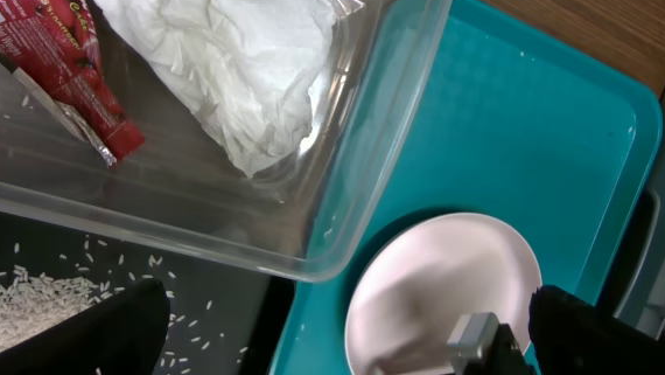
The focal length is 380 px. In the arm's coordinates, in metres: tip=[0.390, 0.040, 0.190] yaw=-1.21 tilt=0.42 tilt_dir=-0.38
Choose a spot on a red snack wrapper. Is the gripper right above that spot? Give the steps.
Red snack wrapper: pixel (35, 22)
Spot straight below the gripper: (275, 173)
Error right in the picture ~ -0.122 m
Error up in the picture ~ 0.090 m
Picture right, in the arm's axes = (cos(yaw), sin(yaw)) = (cos(-1.21), sin(-1.21)) = (0.353, -0.936)
Picture up, in the arm's axes = (-sin(yaw), cos(yaw)) = (0.936, 0.353)
Move = error right * picture right + error up * picture up = -0.122 * (0.353, -0.936) + 0.090 * (0.936, 0.353) = (0.041, 0.146) m
New position = tip + move = (0.390, 0.040) + (0.041, 0.146) = (0.431, 0.186) m
Distance to move = sqrt(0.041**2 + 0.146**2) = 0.152 m
Lined up (within 0.02 m)? 0.152 >= 0.02, so no
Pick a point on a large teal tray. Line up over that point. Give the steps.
Large teal tray: pixel (534, 136)
Spot straight below the gripper: (275, 173)
Error right in the picture ~ 0.230 m
Error up in the picture ~ 0.023 m
Picture right, in the arm's axes = (cos(yaw), sin(yaw)) = (cos(-1.21), sin(-1.21)) = (0.353, -0.936)
Picture up, in the arm's axes = (-sin(yaw), cos(yaw)) = (0.936, 0.353)
Move = error right * picture right + error up * picture up = 0.230 * (0.353, -0.936) + 0.023 * (0.936, 0.353) = (0.103, -0.207) m
New position = tip + move = (0.390, 0.040) + (0.103, -0.207) = (0.493, -0.167) m
Distance to move = sqrt(0.103**2 + (-0.207)**2) = 0.231 m
Lined up before moving (within 0.02 m)? 0.231 >= 0.02, so no
